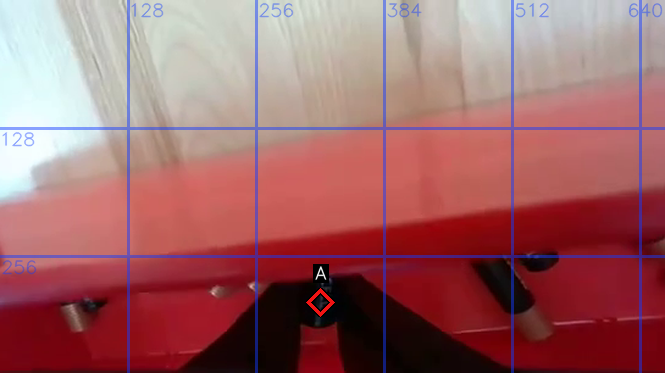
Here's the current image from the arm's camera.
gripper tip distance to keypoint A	1.2 centimeters
